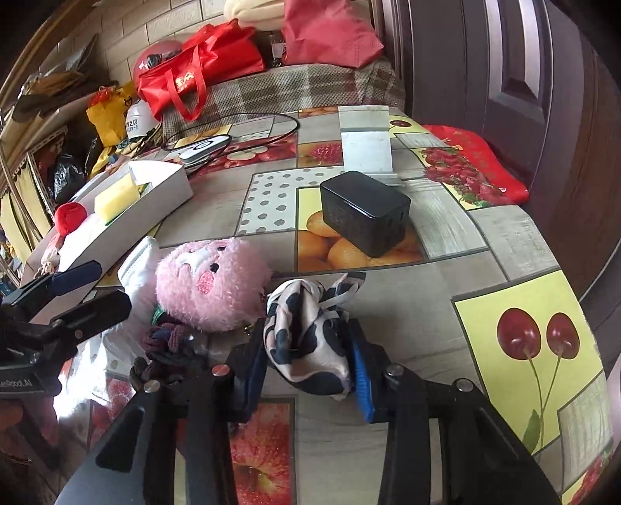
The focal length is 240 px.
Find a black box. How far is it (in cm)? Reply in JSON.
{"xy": [363, 209], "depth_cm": 15.0}
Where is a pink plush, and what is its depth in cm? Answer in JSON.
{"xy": [210, 282], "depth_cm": 11.9}
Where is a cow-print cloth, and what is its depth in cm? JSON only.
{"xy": [305, 346], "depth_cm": 9.3}
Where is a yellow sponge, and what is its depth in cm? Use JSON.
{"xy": [113, 200], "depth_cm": 19.5}
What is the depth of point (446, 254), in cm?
15.8
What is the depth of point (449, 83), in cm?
43.5
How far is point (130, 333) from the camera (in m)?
0.11
